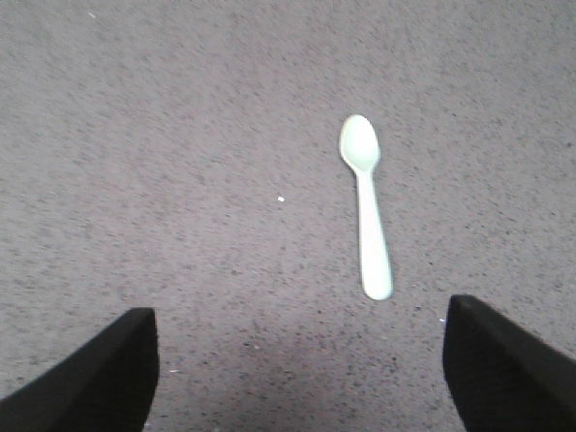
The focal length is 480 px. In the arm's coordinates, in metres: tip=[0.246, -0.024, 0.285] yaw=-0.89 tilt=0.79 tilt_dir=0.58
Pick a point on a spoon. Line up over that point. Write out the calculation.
Spoon: pixel (360, 152)
Where the gripper would land: (258, 383)
Error right in the picture ≈ 0.077 m
Error up in the picture ≈ 0.179 m
Picture right, in the arm's axes = (cos(yaw), sin(yaw)) = (cos(-0.89), sin(-0.89)) = (0.629, -0.777)
Picture up, in the arm's axes = (-sin(yaw), cos(yaw)) = (0.777, 0.629)
Move = error right × picture right + error up × picture up = 0.077 × (0.629, -0.777) + 0.179 × (0.777, 0.629) = (0.188, 0.053) m
Target = tip + move = (0.246, -0.024) + (0.188, 0.053) = (0.434, 0.029) m
Length of the move = √(0.188² + 0.053²) = 0.195 m
Already lined up (within 0.02 m)? 0.195 ≥ 0.02, so no
